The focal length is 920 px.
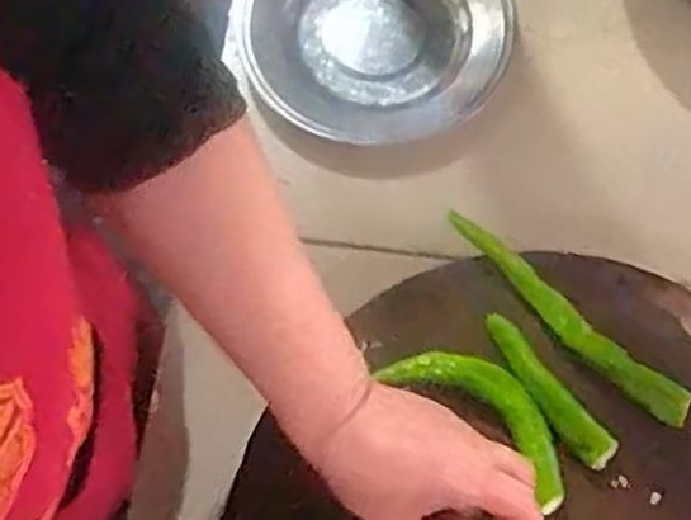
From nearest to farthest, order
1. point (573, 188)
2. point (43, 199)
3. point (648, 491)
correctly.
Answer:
1. point (43, 199)
2. point (648, 491)
3. point (573, 188)

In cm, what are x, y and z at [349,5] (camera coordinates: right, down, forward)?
(0.3, -19.9, 71.5)

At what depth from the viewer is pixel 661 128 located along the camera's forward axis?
68.5cm

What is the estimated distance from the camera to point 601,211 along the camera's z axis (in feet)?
2.123

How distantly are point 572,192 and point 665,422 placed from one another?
0.183 metres

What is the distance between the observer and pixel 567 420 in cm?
55.7

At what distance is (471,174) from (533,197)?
48 mm

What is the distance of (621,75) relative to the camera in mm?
695

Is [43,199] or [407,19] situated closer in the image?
[43,199]

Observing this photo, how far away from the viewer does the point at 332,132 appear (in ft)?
2.181

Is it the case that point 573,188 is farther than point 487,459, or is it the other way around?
point 573,188

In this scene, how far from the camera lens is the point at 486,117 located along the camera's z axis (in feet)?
2.199

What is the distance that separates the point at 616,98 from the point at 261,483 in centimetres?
38.8

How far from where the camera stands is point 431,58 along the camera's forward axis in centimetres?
69.5

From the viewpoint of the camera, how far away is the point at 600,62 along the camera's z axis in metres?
0.701

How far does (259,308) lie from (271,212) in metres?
0.049

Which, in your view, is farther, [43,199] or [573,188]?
[573,188]

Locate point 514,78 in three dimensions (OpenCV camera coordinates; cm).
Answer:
(12.6, -13.6, 67.7)

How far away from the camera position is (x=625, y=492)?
0.554 metres

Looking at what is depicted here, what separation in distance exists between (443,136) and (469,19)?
0.324ft

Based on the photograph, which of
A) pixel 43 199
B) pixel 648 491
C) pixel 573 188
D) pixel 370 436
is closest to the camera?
pixel 43 199

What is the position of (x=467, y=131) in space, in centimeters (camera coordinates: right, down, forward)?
(8.9, -9.4, 66.7)

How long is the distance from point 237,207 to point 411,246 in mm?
240
